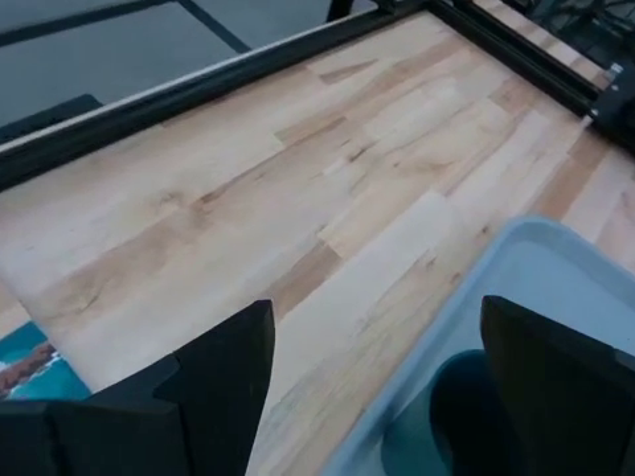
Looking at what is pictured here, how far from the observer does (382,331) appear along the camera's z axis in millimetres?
372

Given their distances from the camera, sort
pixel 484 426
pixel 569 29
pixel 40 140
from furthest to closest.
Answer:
1. pixel 569 29
2. pixel 40 140
3. pixel 484 426

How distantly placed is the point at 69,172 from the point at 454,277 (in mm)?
372

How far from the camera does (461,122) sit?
0.57 meters

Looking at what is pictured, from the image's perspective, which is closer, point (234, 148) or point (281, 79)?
point (234, 148)

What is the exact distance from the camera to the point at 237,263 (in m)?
0.38

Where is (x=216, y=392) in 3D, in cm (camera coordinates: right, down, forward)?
(-1.6, 2.5, 7.0)

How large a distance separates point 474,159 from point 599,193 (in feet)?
0.61

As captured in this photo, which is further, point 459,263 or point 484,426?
point 459,263

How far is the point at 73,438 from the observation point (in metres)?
0.04

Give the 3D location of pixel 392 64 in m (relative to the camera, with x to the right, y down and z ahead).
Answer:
(0.108, -0.249, 0.609)

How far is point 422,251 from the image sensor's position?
43.0 centimetres

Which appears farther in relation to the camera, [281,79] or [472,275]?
[281,79]

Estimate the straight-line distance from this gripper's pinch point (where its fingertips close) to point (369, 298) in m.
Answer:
0.28

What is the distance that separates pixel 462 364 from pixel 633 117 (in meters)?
0.57

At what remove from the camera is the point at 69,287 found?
0.34 metres

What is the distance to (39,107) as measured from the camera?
160.1 cm

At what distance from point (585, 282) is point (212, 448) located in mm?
493

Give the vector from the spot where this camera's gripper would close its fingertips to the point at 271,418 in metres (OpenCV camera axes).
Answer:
(-0.049, 0.113, 0.207)

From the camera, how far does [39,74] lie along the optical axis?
1694mm

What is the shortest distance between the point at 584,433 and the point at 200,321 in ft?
1.03

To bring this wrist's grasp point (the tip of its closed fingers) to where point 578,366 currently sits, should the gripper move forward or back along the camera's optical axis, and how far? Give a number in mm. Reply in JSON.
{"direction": "back", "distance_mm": 43}

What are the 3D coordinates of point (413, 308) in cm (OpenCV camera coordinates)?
(8.9, 6.5, 39.0)

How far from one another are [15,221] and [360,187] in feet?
1.02

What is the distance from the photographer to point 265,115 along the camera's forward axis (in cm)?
48.8

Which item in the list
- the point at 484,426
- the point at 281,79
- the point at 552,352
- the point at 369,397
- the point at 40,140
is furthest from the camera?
the point at 281,79

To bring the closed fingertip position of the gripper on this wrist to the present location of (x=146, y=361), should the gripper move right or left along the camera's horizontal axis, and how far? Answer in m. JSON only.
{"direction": "left", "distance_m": 0.143}
